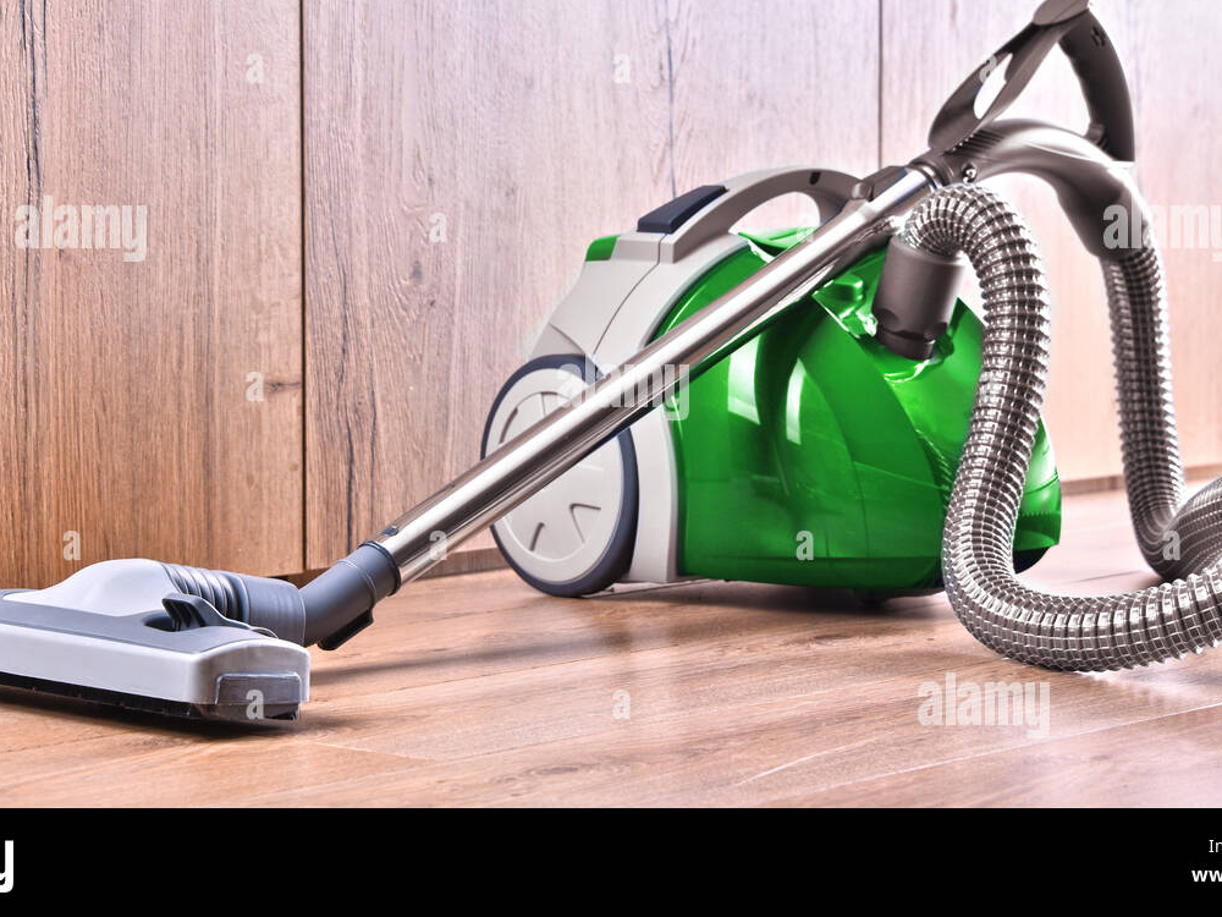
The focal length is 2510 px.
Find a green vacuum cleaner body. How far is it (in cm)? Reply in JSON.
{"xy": [750, 421], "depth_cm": 156.9}
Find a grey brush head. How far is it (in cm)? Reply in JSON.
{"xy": [115, 640], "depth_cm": 124.5}
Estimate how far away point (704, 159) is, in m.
1.92
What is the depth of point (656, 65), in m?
1.87
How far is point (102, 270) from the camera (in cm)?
154.9
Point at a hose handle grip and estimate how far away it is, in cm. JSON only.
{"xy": [1024, 65], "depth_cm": 155.6}
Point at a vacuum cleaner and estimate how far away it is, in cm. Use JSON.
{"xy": [759, 437], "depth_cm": 156.8}
